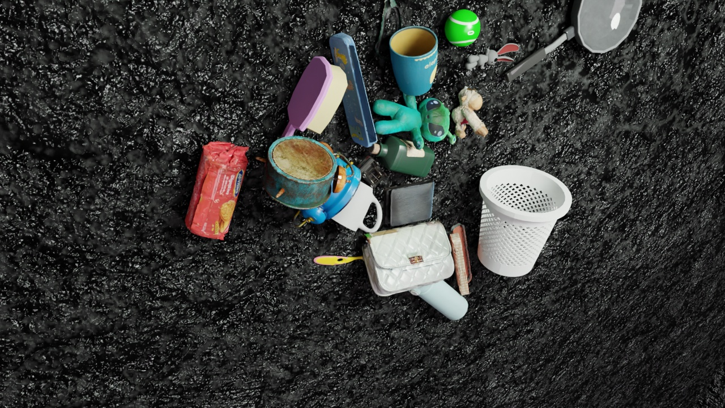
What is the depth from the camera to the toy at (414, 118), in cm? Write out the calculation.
Edges: (374, 123), (449, 123)
True size parallel to the image plane ~ 14.6 cm
Size in the image = 449 - 374 = 75 px
Focal length ~ 520 px
Depth = focal length * true size / size in the image = 520 * 14.6 / 75 = 101.2 cm
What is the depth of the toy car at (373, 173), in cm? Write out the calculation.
Edges: (360, 163), (380, 181)
True size parallel to the image plane ~ 5.3 cm
Size in the image = sqrt((380 - 360)**2 + (181 - 163)**2) = 27 px
Depth = focal length * true size / size in the image = 520 * 5.3 / 27 = 102.1 cm
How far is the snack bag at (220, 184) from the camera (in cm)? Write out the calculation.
Edges: (229, 142), (205, 237)
True size parallel to the image plane ~ 16.8 cm
Size in the image = sqrt((229 - 205)**2 + (237 - 142)**2) = 98 px
Depth = focal length * true size / size in the image = 520 * 16.8 / 98 = 89.1 cm
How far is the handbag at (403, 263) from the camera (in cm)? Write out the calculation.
Edges: (366, 269), (450, 246)
True size parallel to the image plane ~ 18.9 cm
Size in the image = sqrt((450 - 366)**2 + (269 - 246)**2) = 87 px
Depth = focal length * true size / size in the image = 520 * 18.9 / 87 = 113.0 cm
